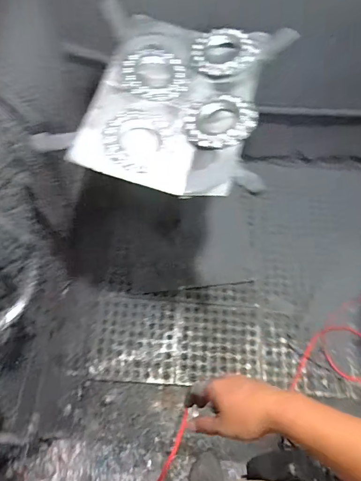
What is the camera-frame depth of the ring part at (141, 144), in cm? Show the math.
Edge pixels: (102, 134), (174, 134)
Physical size across the line of sight ≈ 16.8 cm
Size in pixels = 174 − 102 = 72 px
Focal length ≈ 380 px
Distance from the camera = focal length × physical size ÷ size in pixels = 380 × 16.8 ÷ 72 = 88.7 cm
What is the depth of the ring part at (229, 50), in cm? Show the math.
Edge pixels: (190, 53), (259, 53)
Physical size across the line of sight ≈ 18.0 cm
Size in pixels = 259 − 190 = 69 px
Distance from the camera = focal length × physical size ÷ size in pixels = 380 × 18.0 ÷ 69 = 99.1 cm
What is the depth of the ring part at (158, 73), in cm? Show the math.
Edge pixels: (120, 76), (186, 75)
Physical size across the line of sight ≈ 16.9 cm
Size in pixels = √((186 − 120)² + (76 − 75)²) = 66 px
Distance from the camera = focal length × physical size ÷ size in pixels = 380 × 16.9 ÷ 66 = 97.3 cm
